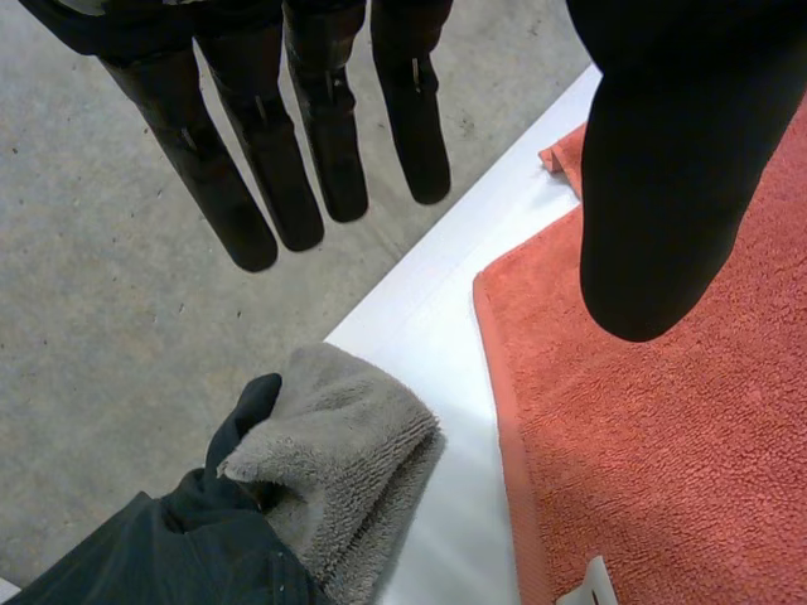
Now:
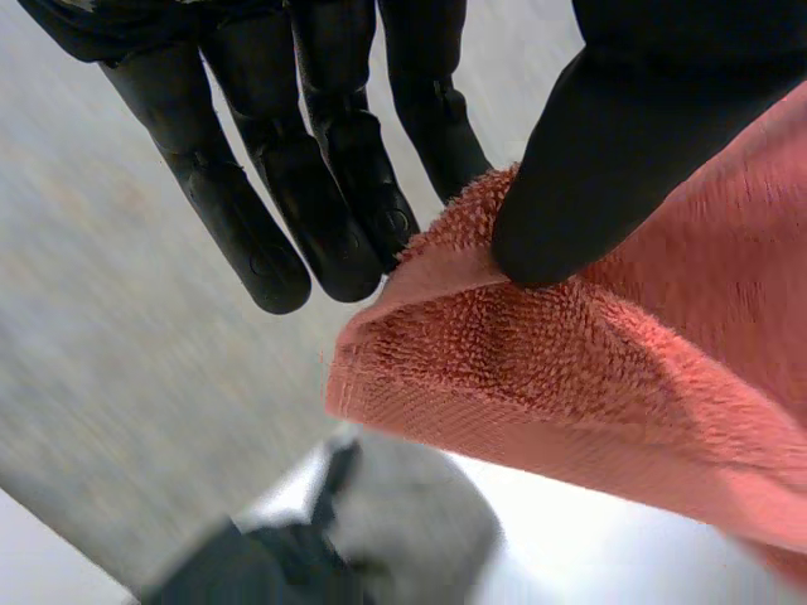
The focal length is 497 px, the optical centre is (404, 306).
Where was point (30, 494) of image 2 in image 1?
out of view
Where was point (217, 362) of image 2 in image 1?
[117, 316]
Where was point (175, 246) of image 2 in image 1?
[47, 180]
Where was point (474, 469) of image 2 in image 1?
[411, 379]
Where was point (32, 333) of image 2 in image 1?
out of view
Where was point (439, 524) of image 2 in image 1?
[359, 430]
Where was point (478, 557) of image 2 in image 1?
[410, 463]
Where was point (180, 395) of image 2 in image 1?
[76, 357]
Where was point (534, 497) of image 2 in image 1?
[478, 391]
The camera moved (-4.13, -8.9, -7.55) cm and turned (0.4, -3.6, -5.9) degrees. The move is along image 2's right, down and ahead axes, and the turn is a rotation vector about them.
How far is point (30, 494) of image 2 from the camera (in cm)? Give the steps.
Same point in image 1: out of view, so can't triangulate
Depth ≈ 58.5 cm
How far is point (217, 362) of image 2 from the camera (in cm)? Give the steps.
Same point in image 1: (117, 316)
Lens distortion: small
Without the rotation = (117, 316) rotated by (-0.4, 3.6, 5.9) degrees = (157, 292)
Shift in y = 292 - 362 = -70 px
Pixels from centre = 292 - 306 = -14 px
Depth = (focal length × move down - pixels from centre × move ahead) / shift = (497 × (-8.9) - (-14) × (-7.55)) / (-70) = (-4423.3 - 105.7) / (-70) = -4529 / (-70) = 64.7 cm
